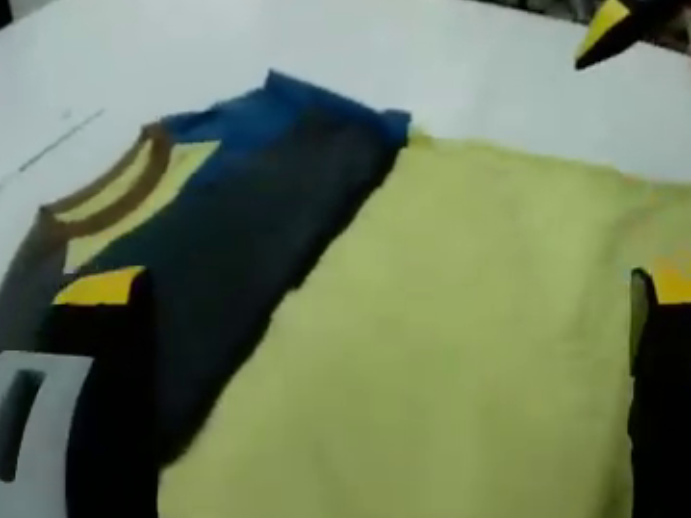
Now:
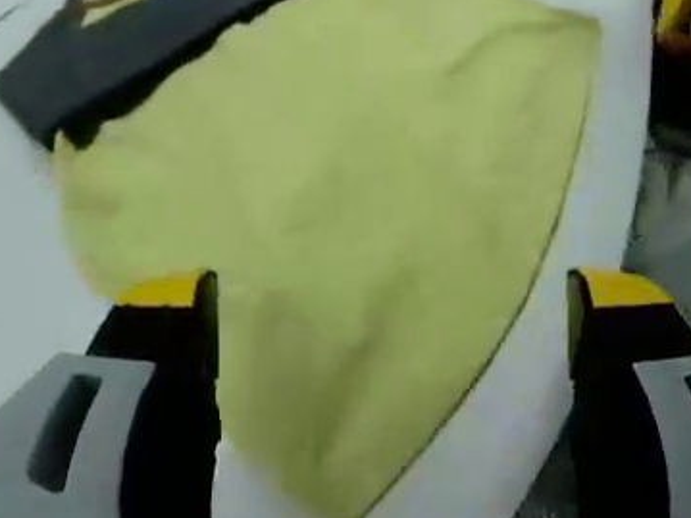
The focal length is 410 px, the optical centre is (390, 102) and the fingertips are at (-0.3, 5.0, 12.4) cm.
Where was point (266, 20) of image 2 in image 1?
[322, 276]
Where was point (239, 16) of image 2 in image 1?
[290, 281]
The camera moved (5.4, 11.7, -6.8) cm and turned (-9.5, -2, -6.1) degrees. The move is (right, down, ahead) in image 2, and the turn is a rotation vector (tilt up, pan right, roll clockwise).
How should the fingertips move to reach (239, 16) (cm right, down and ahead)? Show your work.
Match in image 1: (290, 281)
Lens distortion: too large to triangulate
Depth by eye ≈ 28.3 cm
Right of the camera ≈ -11.1 cm
Down from the camera ≈ -6.3 cm
From the fingertips = (right, down, depth) - fingertips = (-11.1, -6.3, 28.3) - (-0.3, 5.0, 12.4) = (-10.8, -11.3, 15.9) cm
Is that point where the fingertips would close? no
